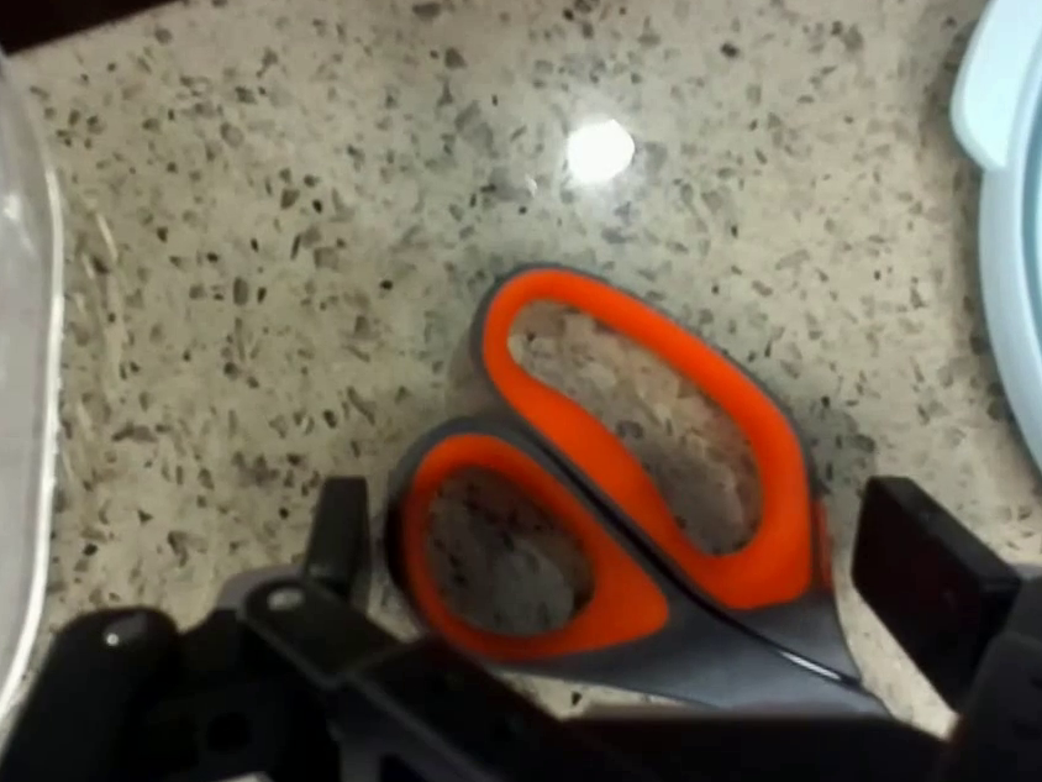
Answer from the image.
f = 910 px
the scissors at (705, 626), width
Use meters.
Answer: Maybe 0.079 meters.
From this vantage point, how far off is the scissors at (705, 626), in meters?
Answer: The camera is 0.162 meters from the scissors at (705, 626).
